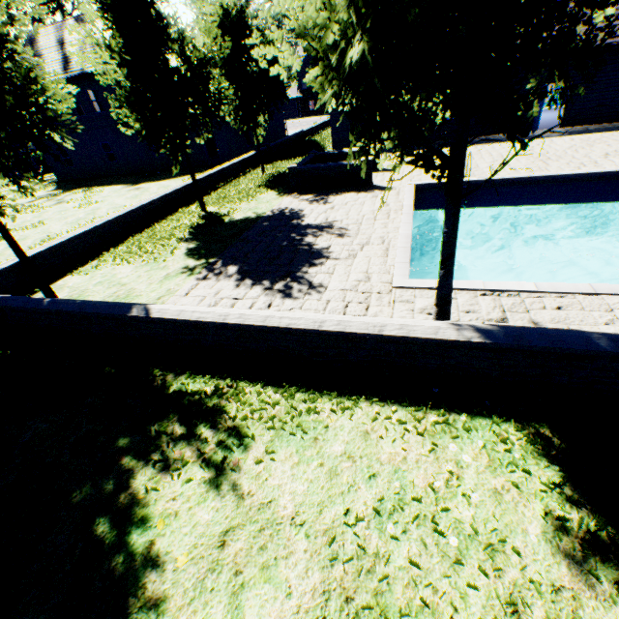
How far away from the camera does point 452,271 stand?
4430 mm

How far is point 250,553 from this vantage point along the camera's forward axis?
290 centimetres

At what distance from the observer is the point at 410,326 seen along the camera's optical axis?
398cm

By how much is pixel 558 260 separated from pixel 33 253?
16362 millimetres

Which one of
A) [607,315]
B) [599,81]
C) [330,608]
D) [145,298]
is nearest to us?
[330,608]

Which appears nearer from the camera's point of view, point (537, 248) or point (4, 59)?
point (4, 59)

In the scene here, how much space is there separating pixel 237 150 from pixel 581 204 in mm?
21099

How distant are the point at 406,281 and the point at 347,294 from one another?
4.04 feet

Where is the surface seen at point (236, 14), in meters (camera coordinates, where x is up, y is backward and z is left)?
(13.24, -13.91, 3.28)

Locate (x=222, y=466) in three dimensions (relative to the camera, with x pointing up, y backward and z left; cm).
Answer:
(-185, -365, 102)

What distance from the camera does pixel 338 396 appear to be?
4.25m

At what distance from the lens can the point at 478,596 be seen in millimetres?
2465

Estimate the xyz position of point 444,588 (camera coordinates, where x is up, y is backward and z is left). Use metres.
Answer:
(-2.28, -2.53, -1.10)

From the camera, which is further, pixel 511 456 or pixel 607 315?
pixel 607 315

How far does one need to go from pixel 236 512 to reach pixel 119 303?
4.19m

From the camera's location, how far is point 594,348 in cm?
335

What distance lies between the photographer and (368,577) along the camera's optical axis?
265cm

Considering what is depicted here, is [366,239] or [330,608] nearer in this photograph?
[330,608]

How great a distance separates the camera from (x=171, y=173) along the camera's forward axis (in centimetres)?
2347

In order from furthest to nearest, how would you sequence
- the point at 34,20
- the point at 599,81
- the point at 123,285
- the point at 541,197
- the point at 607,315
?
the point at 34,20, the point at 599,81, the point at 541,197, the point at 123,285, the point at 607,315

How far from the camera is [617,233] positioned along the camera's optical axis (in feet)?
35.9

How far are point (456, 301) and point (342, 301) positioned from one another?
6.81 feet

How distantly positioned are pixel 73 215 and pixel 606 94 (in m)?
28.5
